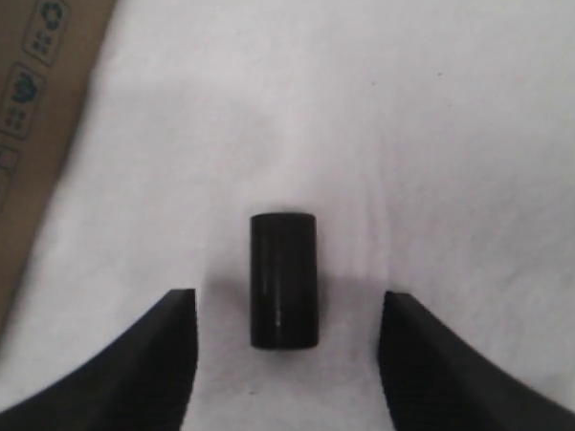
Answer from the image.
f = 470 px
**Question:** Checking: how far is the cardboard box at (17, 142) from my camera right now?
(A) 12.5 centimetres
(B) 17.7 centimetres
(C) 8.8 centimetres
**Answer:** A

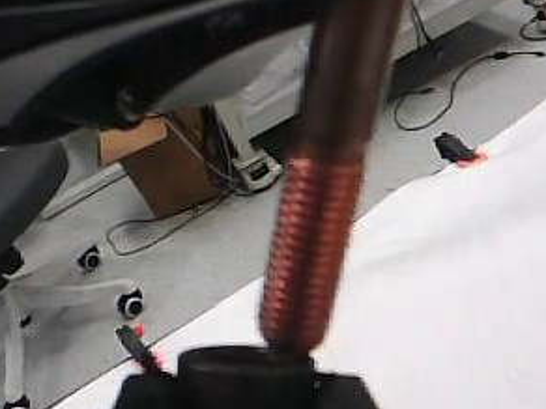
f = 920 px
**Question:** Checking: how far is the spot at pixel (189, 228) from my camera right now?
(A) 482.7 centimetres
(B) 929.9 centimetres
(C) 250.5 centimetres
(D) 130.0 centimetres
**Answer:** C

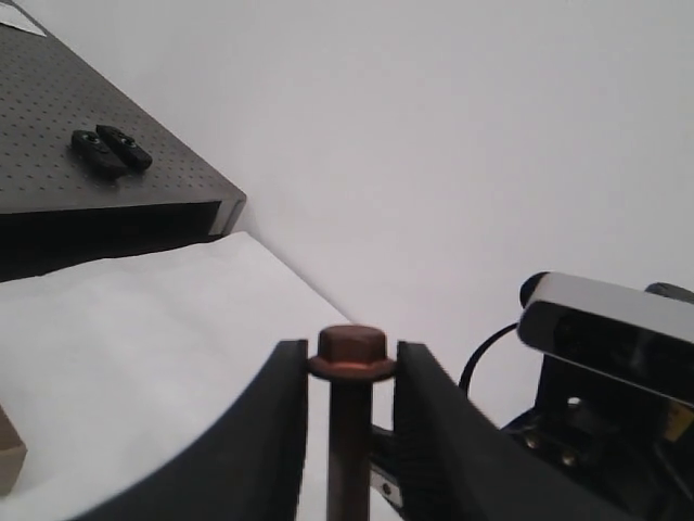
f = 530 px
**Question:** Checking: how far is the bolt at (350, 359) from my camera right now?
(A) 5.5 centimetres
(B) 11.6 centimetres
**Answer:** B

